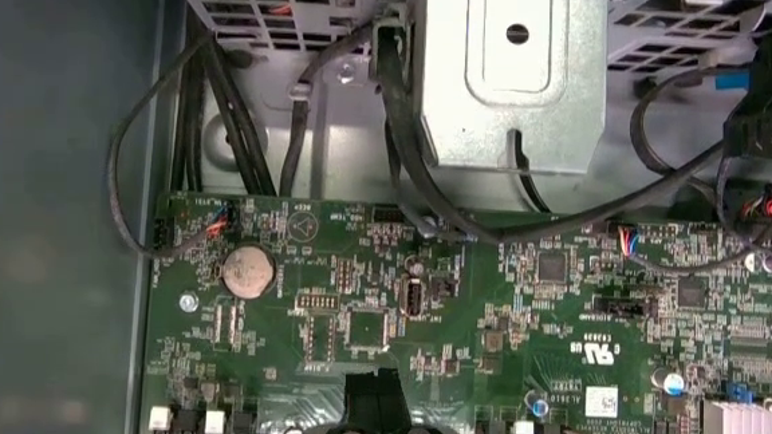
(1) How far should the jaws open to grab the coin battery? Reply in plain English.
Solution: I'd put it at 0.8 inches.
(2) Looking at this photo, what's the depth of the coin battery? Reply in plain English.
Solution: 8.2 inches from the camera.
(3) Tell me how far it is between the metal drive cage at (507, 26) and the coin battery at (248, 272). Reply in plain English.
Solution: Estimated: 5.2 inches.
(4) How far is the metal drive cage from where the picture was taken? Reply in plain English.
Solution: 5.4 inches from the camera.
